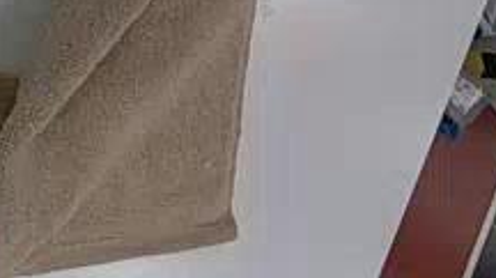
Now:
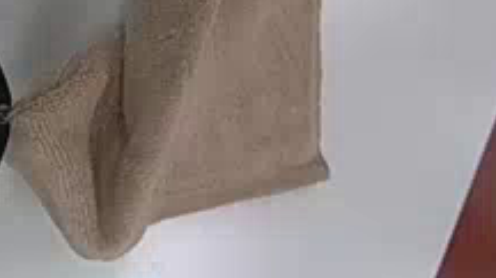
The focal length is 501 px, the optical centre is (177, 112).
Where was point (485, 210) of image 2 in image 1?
[419, 230]
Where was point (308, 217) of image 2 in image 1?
[239, 269]
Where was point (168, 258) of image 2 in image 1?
out of view
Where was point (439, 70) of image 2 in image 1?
[370, 123]
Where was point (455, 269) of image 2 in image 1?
out of view
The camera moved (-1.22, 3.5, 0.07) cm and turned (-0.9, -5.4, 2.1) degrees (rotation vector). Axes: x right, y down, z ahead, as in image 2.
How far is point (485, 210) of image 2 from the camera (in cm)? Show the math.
Match in image 1: (419, 230)
Lens distortion: small
Corrected for the turn = (419, 230) rotated by (0.9, 5.4, -2.1) degrees = (484, 217)
Parallax in y = 217 - 210 = 7 px, too small to triangulate
Depth by eye: about 212.0 cm
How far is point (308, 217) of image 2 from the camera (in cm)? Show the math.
Match in image 1: (239, 269)
Lens distortion: small
Corrected for the turn = (239, 269) rotated by (0.9, 5.4, -2.1) degrees = (293, 260)
Parallax in y = 260 - 217 = 43 px
Pixels from centre = 260 - 112 = 148 px
Depth = (focal length * move down - pixels from centre * move ahead) / parallax = (501 * 3.5 - 148 * 0.07) / 43 = (1753.5 - 10.36) / 43 = 1743.14 / 43 = 40.5 cm
